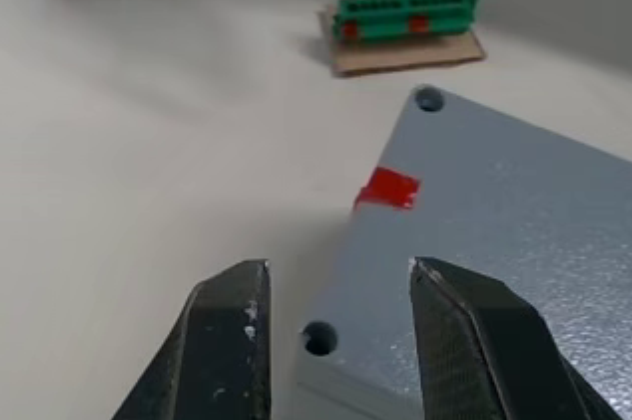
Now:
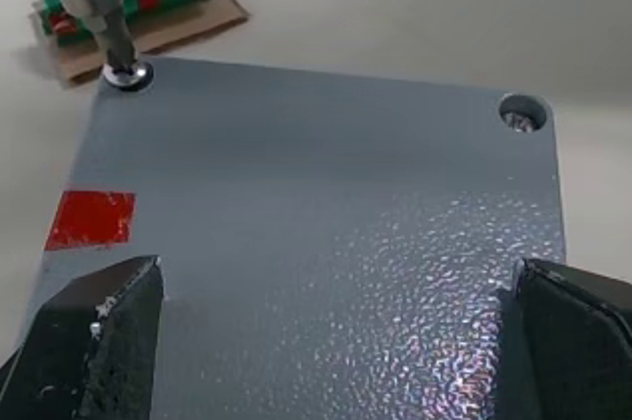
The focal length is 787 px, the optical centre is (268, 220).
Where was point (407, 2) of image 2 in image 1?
[614, 77]
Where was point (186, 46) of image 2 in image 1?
[434, 69]
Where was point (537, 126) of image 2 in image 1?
out of view
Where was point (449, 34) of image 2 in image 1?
out of view
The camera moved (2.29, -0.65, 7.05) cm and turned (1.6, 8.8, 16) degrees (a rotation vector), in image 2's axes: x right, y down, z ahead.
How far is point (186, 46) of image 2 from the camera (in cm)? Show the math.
Same point in image 1: (434, 69)
Lens distortion: small
Without the rotation = (434, 69) rotated by (-1.6, -8.8, -16) degrees = (268, 71)
Parallax in x = 268 − 186 = 82 px
Pixels from centre = 268 − 268 = 0 px
Depth = (focal length × move right − pixels from centre × move ahead) / parallax = (787 × 2.29 − 0 × 7.05) / 82 = (1802.23 − 0) / 82 = 1802.23 / 82 = 22.0 cm
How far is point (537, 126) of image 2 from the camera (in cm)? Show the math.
Same point in image 1: out of view, so can't triangulate
Depth ≈ 12.1 cm
